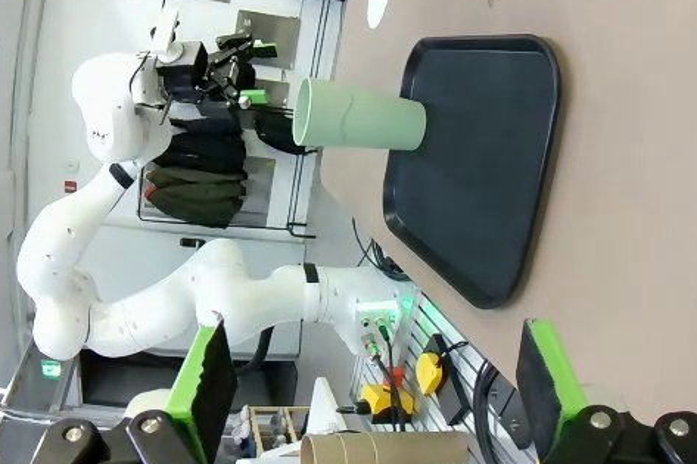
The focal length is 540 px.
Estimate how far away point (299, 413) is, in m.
3.643
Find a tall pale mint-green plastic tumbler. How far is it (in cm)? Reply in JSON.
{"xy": [335, 115], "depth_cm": 62.7}
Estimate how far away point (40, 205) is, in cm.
405.5
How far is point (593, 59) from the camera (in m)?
0.399
